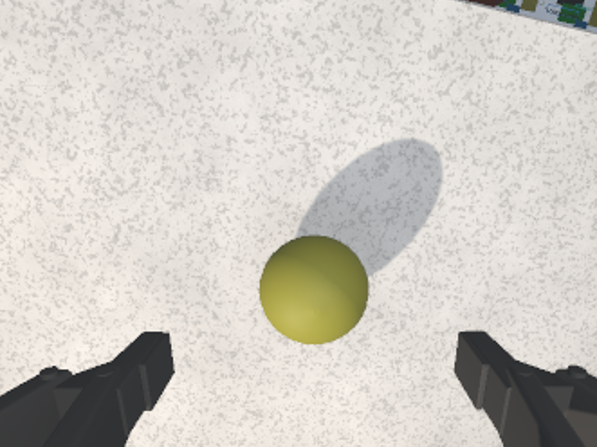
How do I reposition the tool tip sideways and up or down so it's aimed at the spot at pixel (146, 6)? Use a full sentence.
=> Lining the jaws up with the spot at pixel (146, 6) requires a translation of 3.7 inches left and 5.5 inches up.
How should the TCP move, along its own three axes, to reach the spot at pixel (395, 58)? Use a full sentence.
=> In gripper coordinates, the offset from the fingertips to the spot at pixel (395, 58) is 1.9 inches right, 4.6 inches up and 5.6 inches forward.
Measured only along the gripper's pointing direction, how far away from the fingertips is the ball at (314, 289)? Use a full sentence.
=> Along the gripper's pointing direction, the ball at (314, 289) lies ahead of the fingertips by 2.9 inches.
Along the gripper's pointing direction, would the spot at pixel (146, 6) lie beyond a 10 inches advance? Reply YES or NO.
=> NO
